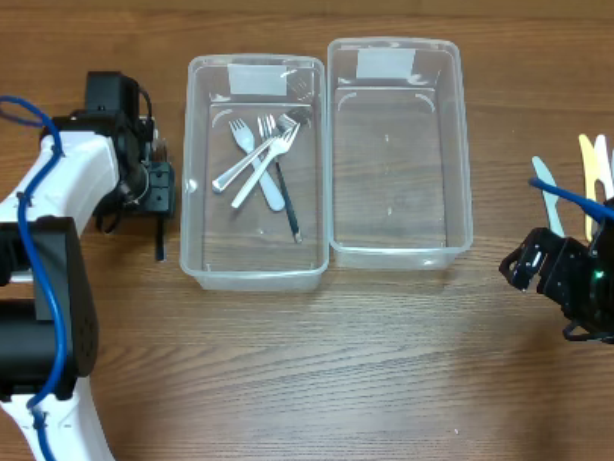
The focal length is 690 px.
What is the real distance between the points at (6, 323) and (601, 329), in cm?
55.2
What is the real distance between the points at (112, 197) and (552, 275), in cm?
50.2
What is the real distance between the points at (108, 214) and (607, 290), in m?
0.605
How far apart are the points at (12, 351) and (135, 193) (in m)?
0.346
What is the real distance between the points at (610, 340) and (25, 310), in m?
0.570
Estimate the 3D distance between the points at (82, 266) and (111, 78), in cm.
31.0
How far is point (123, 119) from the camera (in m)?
0.710
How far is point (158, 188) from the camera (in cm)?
86.7
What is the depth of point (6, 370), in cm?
51.5
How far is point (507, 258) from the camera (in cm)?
76.7
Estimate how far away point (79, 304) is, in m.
0.522
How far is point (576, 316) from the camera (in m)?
0.703
